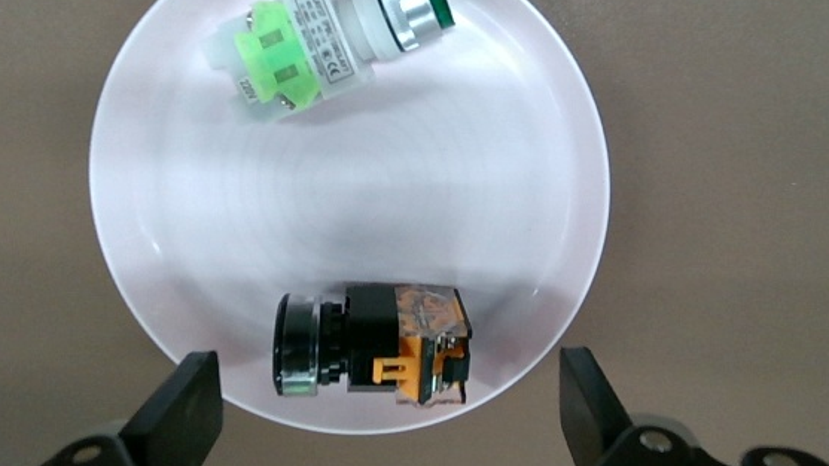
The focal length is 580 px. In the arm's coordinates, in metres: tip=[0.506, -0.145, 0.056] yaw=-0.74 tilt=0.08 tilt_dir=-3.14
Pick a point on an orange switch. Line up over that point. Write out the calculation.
Orange switch: at (372, 343)
Spot straight below the gripper: (405, 283)
Offset right in the picture ≈ -0.009 m
Offset up in the picture ≈ -0.011 m
Picture right, in the arm's axes = (cos(yaw), sin(yaw)) = (cos(-0.74), sin(-0.74)) = (0.738, -0.674)
Picture up, in the arm's axes = (-sin(yaw), cos(yaw)) = (0.674, 0.738)
Move = offset right * picture right + offset up * picture up = -0.009 * (0.738, -0.674) + (-0.011) * (0.674, 0.738) = (-0.014, -0.002) m
New position = tip + move = (0.506, -0.145) + (-0.014, -0.002) = (0.492, -0.147) m
Distance to move = sqrt((-0.014)^2 + (-0.002)^2) = 0.014 m
Already lined up (within 0.02 m)? 0.014 < 0.02, so yes
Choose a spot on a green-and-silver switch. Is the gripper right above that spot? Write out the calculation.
Green-and-silver switch: at (328, 42)
Spot straight below the gripper: (405, 283)
Offset right in the picture ≈ -0.021 m
Offset up in the picture ≈ 0.089 m
Picture right, in the arm's axes = (cos(yaw), sin(yaw)) = (cos(-0.74), sin(-0.74)) = (0.738, -0.674)
Picture up, in the arm's axes = (-sin(yaw), cos(yaw)) = (0.674, 0.738)
Move = offset right * picture right + offset up * picture up = -0.021 * (0.738, -0.674) + 0.089 * (0.674, 0.738) = (0.044, 0.080) m
New position = tip + move = (0.506, -0.145) + (0.044, 0.080) = (0.550, -0.065) m
Distance to move = sqrt(0.044^2 + 0.080^2) = 0.091 m
Lined up (within 0.02 m)? 0.091 >= 0.02, so no
